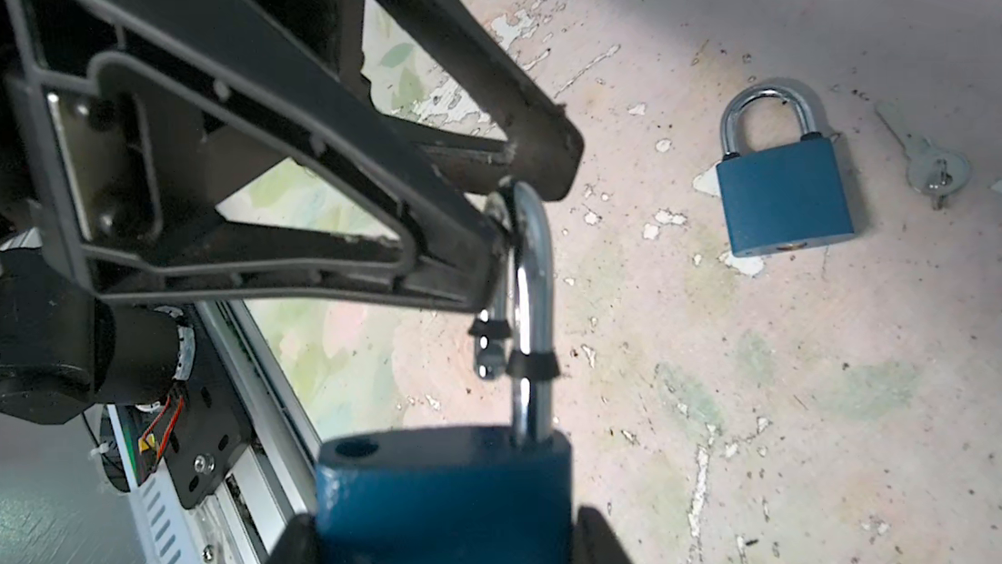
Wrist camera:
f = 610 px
Comparing the silver shackle at (758, 91) with the key, the object at greater depth is the silver shackle.
The longest side of the padlock at (782, 194) is approximately 7.6cm.
